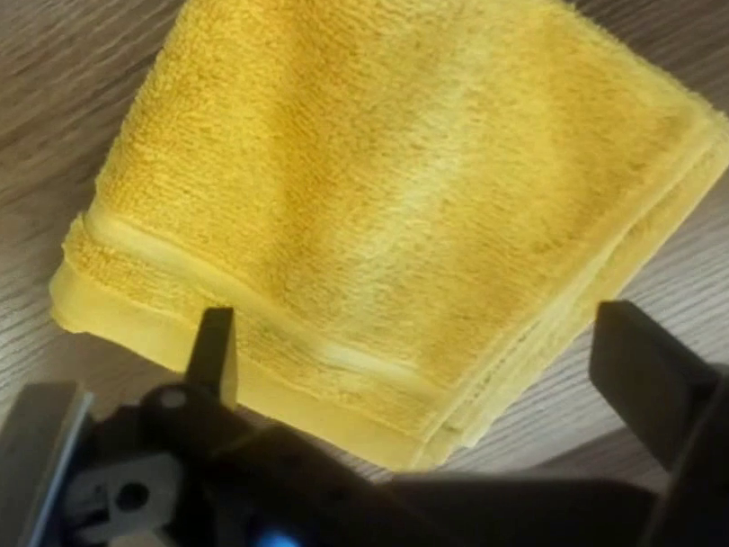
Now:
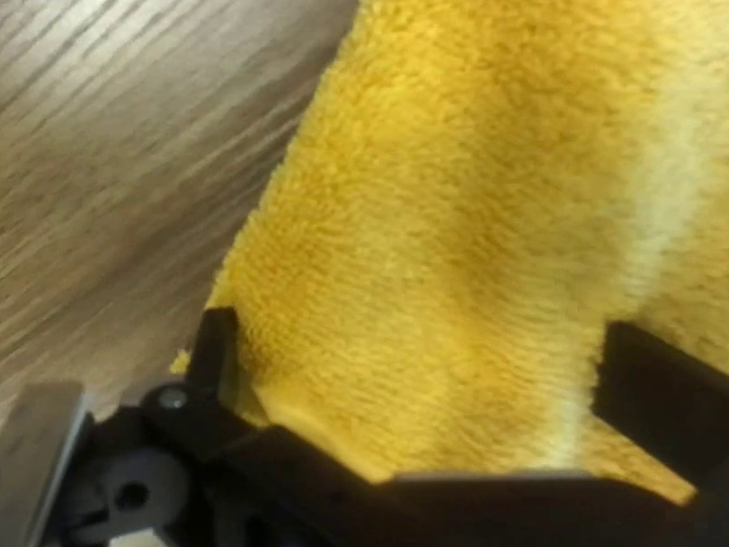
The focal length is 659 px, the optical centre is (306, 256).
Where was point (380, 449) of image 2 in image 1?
hidden
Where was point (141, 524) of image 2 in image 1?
on the gripper
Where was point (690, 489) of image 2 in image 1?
on the gripper
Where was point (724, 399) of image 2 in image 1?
on the gripper
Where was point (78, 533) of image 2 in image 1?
on the gripper
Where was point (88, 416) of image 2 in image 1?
on the gripper
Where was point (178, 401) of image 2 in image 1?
on the gripper
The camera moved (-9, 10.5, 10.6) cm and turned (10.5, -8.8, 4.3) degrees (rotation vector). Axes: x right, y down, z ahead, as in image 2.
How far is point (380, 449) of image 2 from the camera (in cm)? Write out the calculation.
In image 1: hidden, so can't triangulate
Estimated depth ≈ 15.5 cm
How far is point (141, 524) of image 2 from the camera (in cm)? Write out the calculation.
In image 1: it moves with the camera, so can't triangulate
Estimated depth ≈ 11.5 cm
